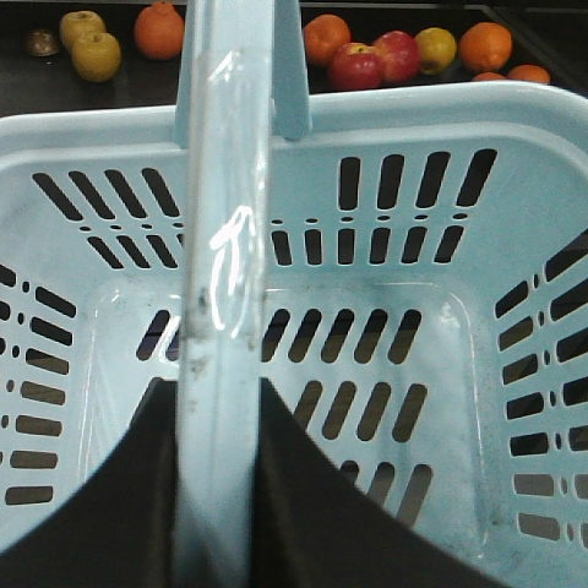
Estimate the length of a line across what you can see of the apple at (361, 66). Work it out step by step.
Real span ≈ 8.2 cm
Edges: (328, 66), (380, 66)
Apparent span = 380 - 328 = 52 px
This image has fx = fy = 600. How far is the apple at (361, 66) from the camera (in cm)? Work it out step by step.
Distance from the camera = focal length · real span / apparent span = 600 · 8.2 / 52 = 94.6 cm
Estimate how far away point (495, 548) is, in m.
0.271
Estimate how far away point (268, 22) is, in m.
0.112
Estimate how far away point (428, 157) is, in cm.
25.1
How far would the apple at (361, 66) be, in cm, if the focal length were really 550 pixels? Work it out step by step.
Distance from the camera = focal length · real span / apparent span = 550 · 8.2 / 52 = 86.7 cm
